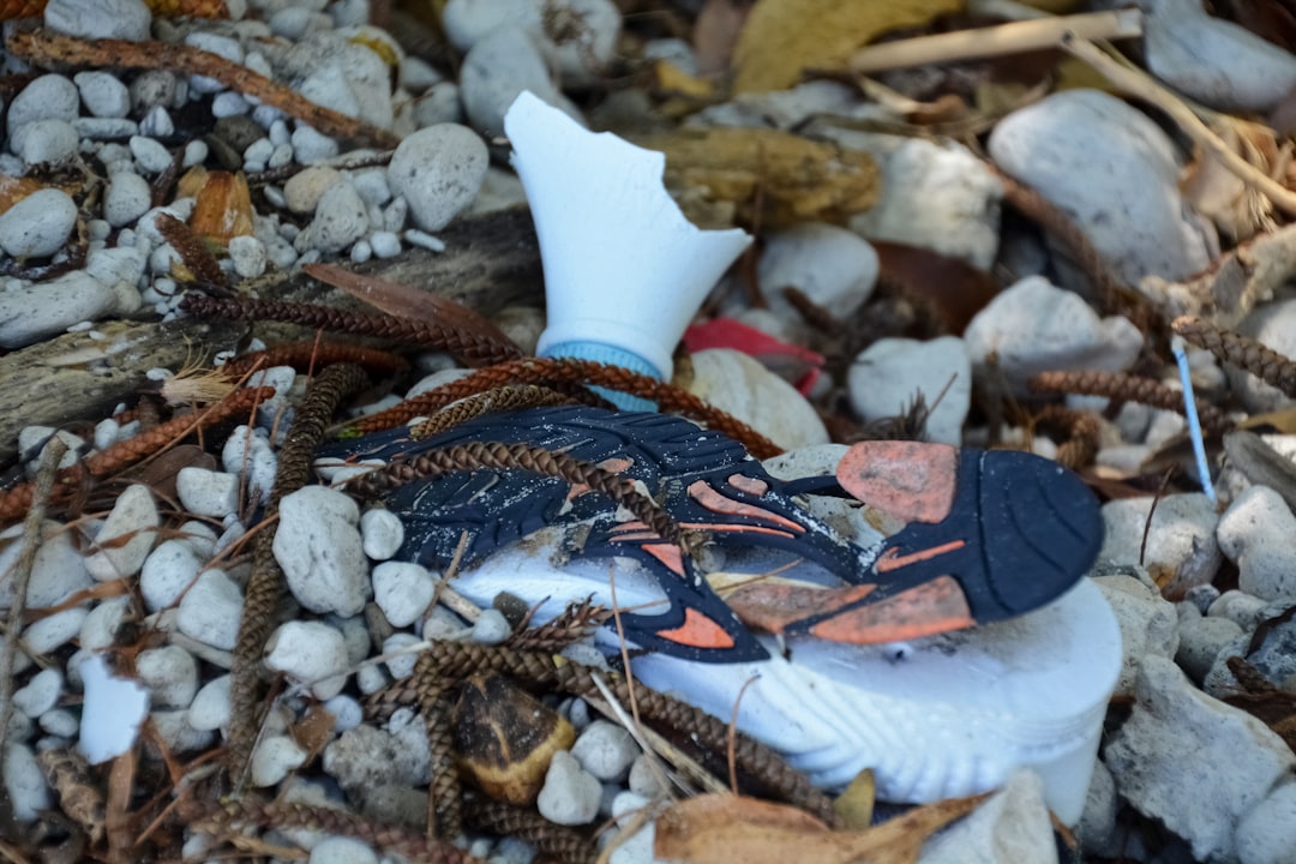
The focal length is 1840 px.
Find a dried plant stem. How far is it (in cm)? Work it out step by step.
Location: (582, 684)
Endpoints: (423, 653), (831, 801)
Span in pixels = √((831 - 423)² + (801 - 653)²) = 434 px
Physical span ≈ 11.4 cm
Depth = focal length · physical span / span in pixels = 1840 · 11.4 / 434 = 48.3 cm
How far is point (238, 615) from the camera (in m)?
0.489
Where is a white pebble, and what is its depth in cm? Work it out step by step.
Location: (1048, 333)
Endpoints: (967, 328), (1143, 341)
Span in pixels = √((1143 - 967)² + (341 - 328)²) = 176 px
Physical span ≈ 6.9 cm
Depth = focal length · physical span / span in pixels = 1840 · 6.9 / 176 = 72.1 cm
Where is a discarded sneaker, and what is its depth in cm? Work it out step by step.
Location: (805, 588)
Endpoints: (333, 453), (1116, 672)
Span in pixels = √((1116 - 333)² + (672 - 453)²) = 813 px
Physical span ≈ 21.2 cm
Depth = focal length · physical span / span in pixels = 1840 · 21.2 / 813 = 48.0 cm
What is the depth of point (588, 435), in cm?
54.2
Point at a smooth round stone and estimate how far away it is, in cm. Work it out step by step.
Location: (1108, 180)
Endpoints: (1023, 108), (1204, 265)
Span in pixels = √((1204 - 1023)² + (265 - 108)²) = 240 px
Physical span ≈ 10.2 cm
Depth = focal length · physical span / span in pixels = 1840 · 10.2 / 240 = 78.2 cm
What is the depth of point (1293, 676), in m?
0.538
